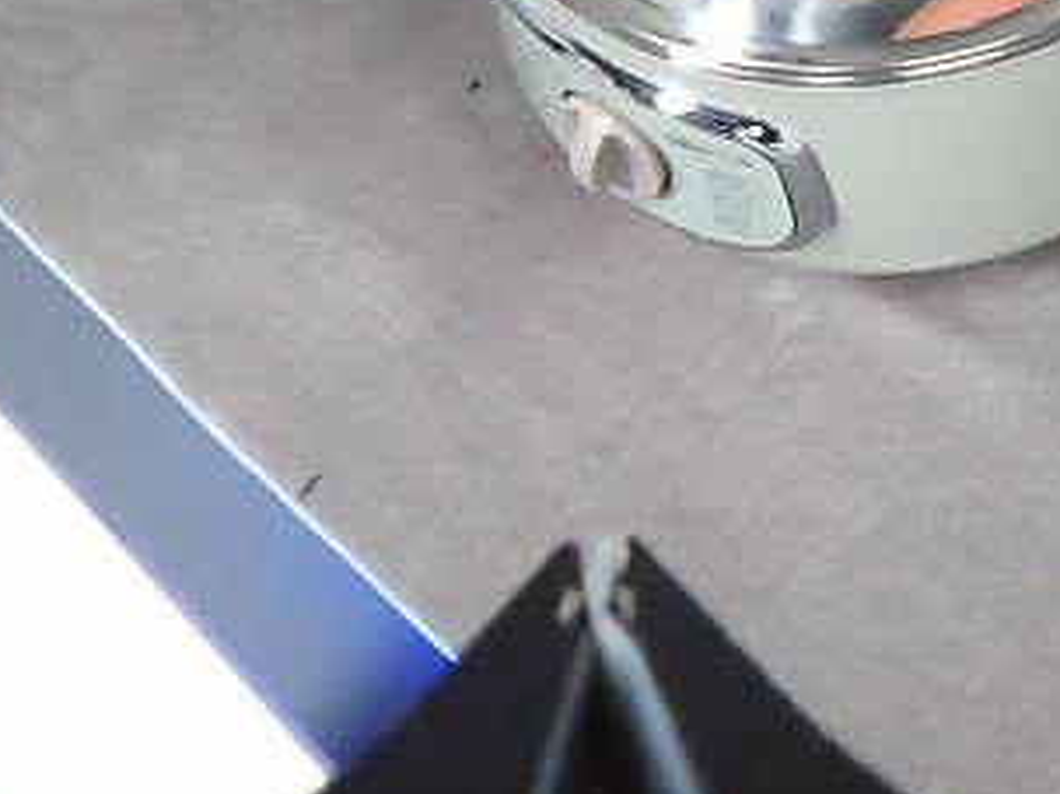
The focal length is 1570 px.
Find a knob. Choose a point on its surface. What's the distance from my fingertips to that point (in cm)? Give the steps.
Where the fingertips would meet: pixel (600, 582), depth: about 13.4 cm
Knob: pixel (610, 152), depth: about 44.9 cm
Ahead = object depth - fingertip depth = 44.9 - 13.4 = 31.5 cm
Right of the fingertips: about 0.3 cm
Down from the fingertips: about -6.2 cm
Total distance = sqrt(ahead^2 + right^2 + down^2) = sqrt(31.5^2 + 0.3^2 + (-6.2)^2) = 32.1 cm
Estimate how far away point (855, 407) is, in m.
0.499
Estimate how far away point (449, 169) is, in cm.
56.9
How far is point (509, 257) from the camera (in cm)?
54.9
